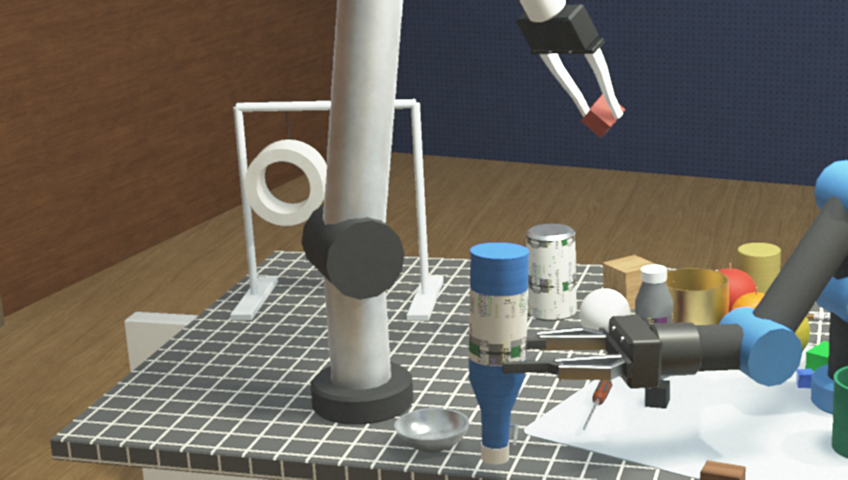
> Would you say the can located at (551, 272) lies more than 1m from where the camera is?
yes
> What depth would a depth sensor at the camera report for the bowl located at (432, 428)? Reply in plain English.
The bowl located at (432, 428) lies at roughly 1.67m from the camera.
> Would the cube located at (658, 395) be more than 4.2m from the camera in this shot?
no
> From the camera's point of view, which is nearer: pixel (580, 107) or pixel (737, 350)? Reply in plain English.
Weighing pixel (580, 107) against pixel (737, 350) for camera distance, the nearer is pixel (737, 350).
